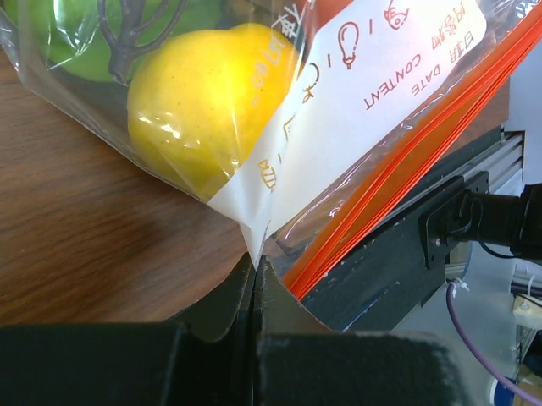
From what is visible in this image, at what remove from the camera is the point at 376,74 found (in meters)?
0.120

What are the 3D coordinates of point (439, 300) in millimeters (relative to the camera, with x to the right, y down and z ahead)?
(217, 127, 436)

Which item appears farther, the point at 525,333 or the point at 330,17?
the point at 525,333

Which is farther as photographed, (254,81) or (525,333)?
(525,333)

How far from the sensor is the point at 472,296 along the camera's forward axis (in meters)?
0.521

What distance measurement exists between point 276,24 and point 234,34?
0.048ft

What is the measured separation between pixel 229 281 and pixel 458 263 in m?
0.444

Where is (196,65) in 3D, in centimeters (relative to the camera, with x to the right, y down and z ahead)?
(-2.5, -4.4, 10.3)

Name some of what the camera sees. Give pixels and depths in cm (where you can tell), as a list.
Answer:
- yellow pear (203, 110): 10.3 cm
- zipper strip (389, 178)
- white label (373, 76): 12.0 cm

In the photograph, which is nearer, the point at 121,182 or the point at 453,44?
the point at 453,44

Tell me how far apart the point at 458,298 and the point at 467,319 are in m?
0.068

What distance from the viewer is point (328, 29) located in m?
0.111

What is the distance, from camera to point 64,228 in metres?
0.151

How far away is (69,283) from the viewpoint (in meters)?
0.154

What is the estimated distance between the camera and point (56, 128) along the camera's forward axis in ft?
0.472

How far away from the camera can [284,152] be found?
0.116 m

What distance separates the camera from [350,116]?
12.3cm
